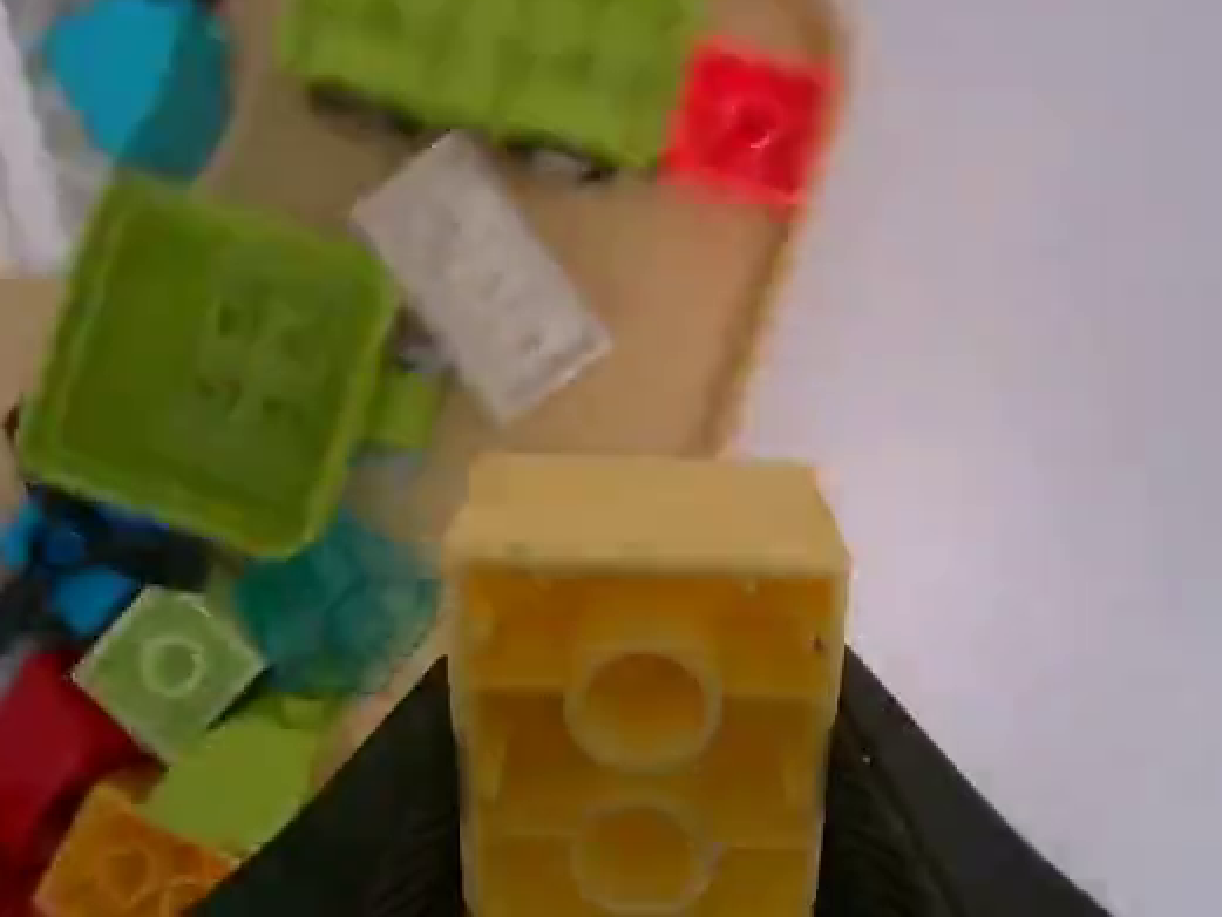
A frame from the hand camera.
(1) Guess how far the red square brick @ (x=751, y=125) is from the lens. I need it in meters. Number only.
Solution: 0.210
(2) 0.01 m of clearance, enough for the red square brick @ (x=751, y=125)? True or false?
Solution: False.
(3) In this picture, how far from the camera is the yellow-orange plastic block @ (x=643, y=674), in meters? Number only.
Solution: 0.075
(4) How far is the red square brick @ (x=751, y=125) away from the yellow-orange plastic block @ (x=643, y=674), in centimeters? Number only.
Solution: 15.9
